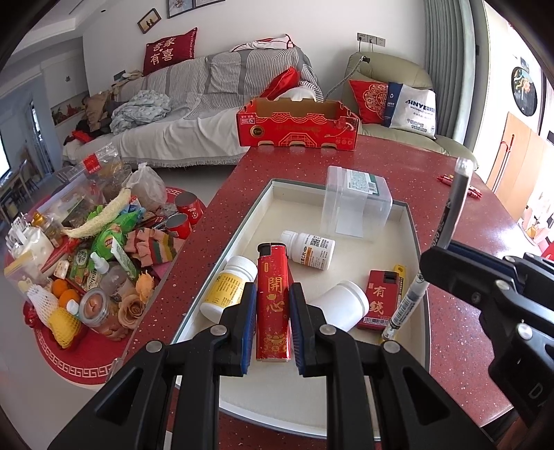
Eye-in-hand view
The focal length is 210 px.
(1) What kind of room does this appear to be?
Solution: It appears to be a living room in a home.
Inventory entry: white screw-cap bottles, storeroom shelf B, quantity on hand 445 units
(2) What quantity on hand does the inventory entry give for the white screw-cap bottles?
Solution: The entry gives a quantity on hand of 445 units.
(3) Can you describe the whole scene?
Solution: Black gripper parts reach in over a speckled red table, where a pale tray holds white bottles, a red item and a small box. A cluttered heap of mixed objects sits to the left. Behind the table are a red carton, a covered sofa and a green chair with cushions.
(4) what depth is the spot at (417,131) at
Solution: Around 88.5 centimetres.
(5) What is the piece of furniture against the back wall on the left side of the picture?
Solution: A sofa with a striped cover
